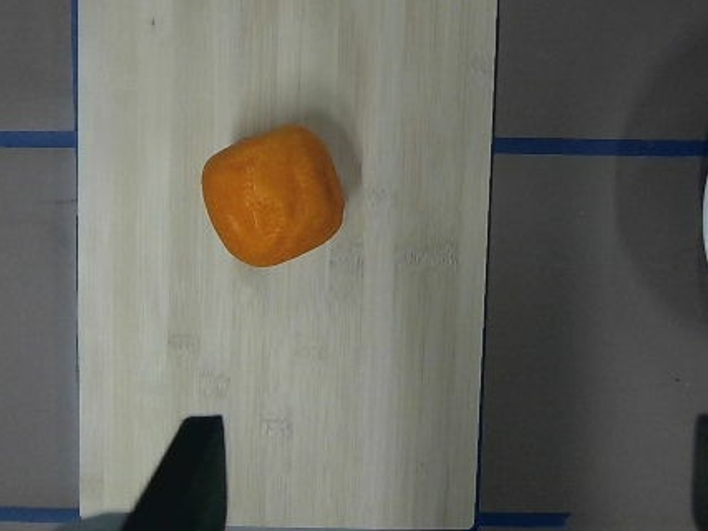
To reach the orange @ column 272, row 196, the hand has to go left.
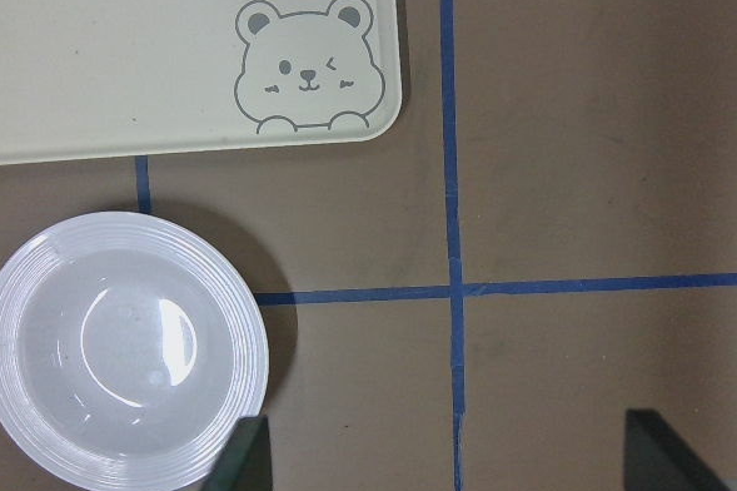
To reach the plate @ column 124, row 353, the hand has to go left.
